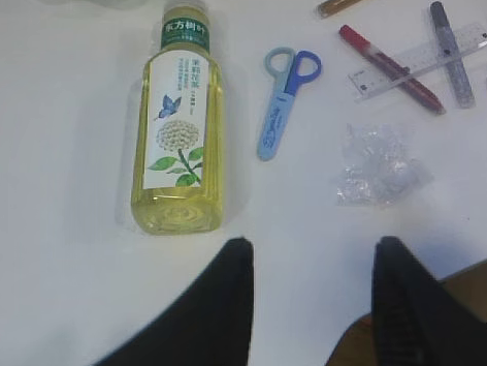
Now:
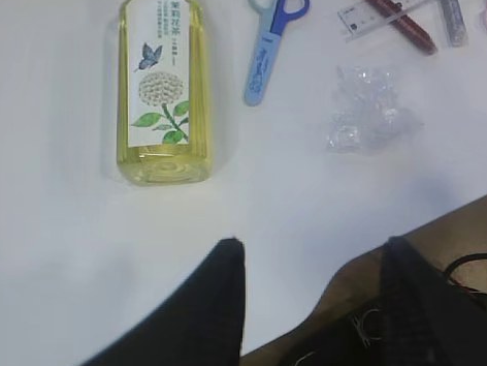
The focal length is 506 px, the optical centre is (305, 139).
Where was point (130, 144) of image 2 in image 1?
[145, 186]
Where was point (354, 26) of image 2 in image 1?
[364, 87]
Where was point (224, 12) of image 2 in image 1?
[241, 75]
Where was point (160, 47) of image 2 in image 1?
[179, 98]
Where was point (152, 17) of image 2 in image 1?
[173, 72]
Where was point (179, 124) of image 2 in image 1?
[192, 168]
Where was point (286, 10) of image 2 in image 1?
[299, 74]
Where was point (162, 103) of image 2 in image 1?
[178, 149]
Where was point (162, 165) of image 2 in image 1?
[175, 212]
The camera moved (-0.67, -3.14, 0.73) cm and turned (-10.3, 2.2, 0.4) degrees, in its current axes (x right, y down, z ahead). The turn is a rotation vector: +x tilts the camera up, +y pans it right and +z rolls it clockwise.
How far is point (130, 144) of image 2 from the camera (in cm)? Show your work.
Same point in image 1: (145, 186)
Lens distortion: small
With the camera's turn undone = (145, 186) rotated by (10.3, -2.2, -0.4) degrees = (123, 96)
Shift in y = 96 - 144 = -48 px
Pixels from centre = 96 - 139 = -43 px
Depth = (focal length * move down - pixels from centre * move ahead) / shift = (506 * (-3.14) - (-43) * 0.73) / (-48) = (-1588.84 - (-31.39)) / (-48) = -1557.45 / (-48) = 32.4 cm
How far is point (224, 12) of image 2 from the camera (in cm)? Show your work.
Same point in image 1: (241, 75)
Lens distortion: small
With the camera's turn undone = (241, 75) rotated by (10.3, -2.2, -0.4) degrees = (217, -21)
Shift in y = -21 - 12 = -33 px
Pixels from centre = -21 - 139 = -160 px
Depth = (focal length * move down - pixels from centre * move ahead) / shift = (506 * (-3.14) - (-160) * 0.73) / (-33) = (-1588.84 - (-116.8)) / (-33) = -1472.04 / (-33) = 44.6 cm
